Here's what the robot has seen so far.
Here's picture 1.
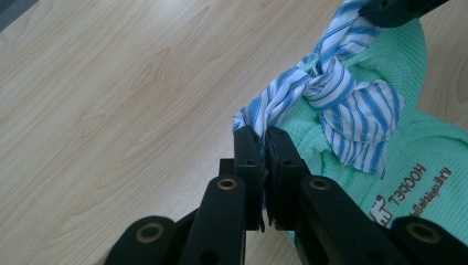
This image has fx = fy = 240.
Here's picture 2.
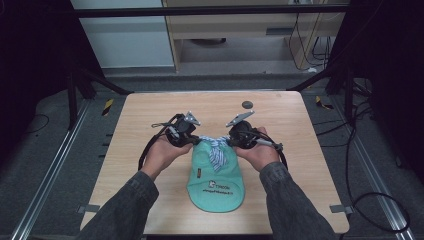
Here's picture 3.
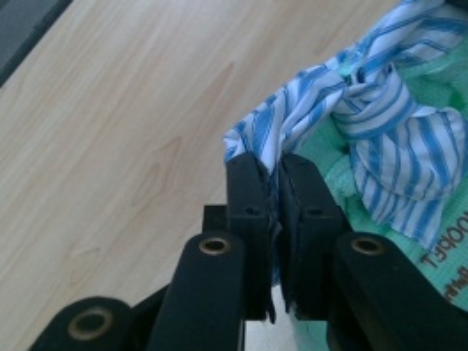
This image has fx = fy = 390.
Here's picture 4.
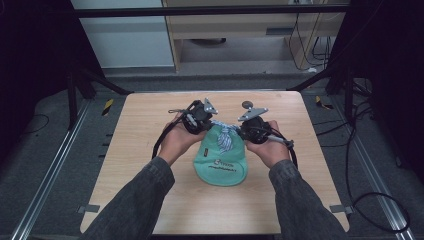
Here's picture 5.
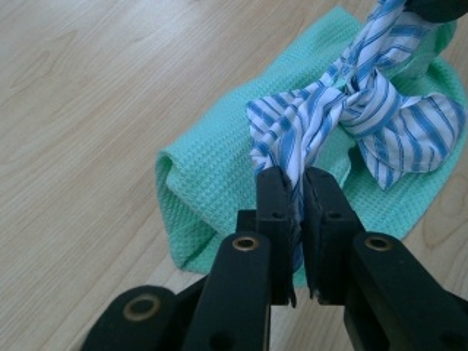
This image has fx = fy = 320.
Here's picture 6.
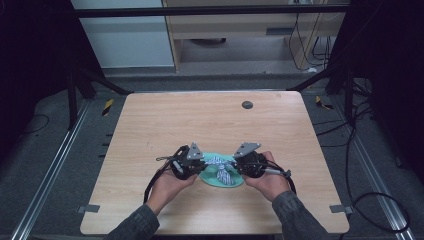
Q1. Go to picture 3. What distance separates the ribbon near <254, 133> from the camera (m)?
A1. 0.099

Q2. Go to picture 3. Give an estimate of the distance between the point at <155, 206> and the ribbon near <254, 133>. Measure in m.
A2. 0.188

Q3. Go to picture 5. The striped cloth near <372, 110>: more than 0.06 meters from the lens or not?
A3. yes

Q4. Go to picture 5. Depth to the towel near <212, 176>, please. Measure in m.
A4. 0.118

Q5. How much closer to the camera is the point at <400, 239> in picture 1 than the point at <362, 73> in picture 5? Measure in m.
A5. 0.043

